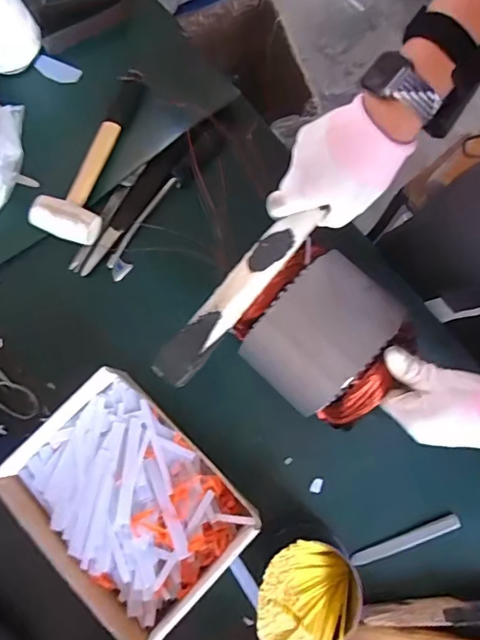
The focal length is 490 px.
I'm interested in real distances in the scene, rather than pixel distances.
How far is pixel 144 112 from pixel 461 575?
707mm

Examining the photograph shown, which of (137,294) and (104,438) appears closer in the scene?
(104,438)

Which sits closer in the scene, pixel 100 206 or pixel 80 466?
pixel 80 466

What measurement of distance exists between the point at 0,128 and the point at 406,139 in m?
0.529

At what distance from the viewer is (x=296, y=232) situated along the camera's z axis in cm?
46.3

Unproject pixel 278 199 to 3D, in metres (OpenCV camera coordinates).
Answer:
(0.036, -0.112, 0.451)

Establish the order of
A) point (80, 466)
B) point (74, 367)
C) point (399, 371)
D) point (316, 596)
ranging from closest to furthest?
1. point (399, 371)
2. point (316, 596)
3. point (80, 466)
4. point (74, 367)

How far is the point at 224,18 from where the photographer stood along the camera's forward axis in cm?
108.8

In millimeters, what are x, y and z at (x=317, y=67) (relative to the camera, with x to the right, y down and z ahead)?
(253, -829, 1562)

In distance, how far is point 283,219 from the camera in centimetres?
46.1

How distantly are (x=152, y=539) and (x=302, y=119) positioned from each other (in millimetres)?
849

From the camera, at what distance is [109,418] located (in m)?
0.572

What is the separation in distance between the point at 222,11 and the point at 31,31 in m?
0.583

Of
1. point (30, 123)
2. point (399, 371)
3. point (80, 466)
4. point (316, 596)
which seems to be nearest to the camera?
point (399, 371)

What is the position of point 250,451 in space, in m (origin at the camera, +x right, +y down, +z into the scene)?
(0.013, 0.157, 0.599)

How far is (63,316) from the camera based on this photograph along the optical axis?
64.5 cm

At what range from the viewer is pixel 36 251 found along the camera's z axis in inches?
25.43

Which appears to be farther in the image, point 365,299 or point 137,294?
point 137,294

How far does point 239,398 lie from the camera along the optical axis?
23.57 inches

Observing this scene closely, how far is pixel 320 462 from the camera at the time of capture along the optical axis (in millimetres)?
601

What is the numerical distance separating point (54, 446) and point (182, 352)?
222 mm

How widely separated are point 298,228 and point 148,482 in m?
0.322

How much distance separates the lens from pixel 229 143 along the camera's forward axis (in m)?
0.646
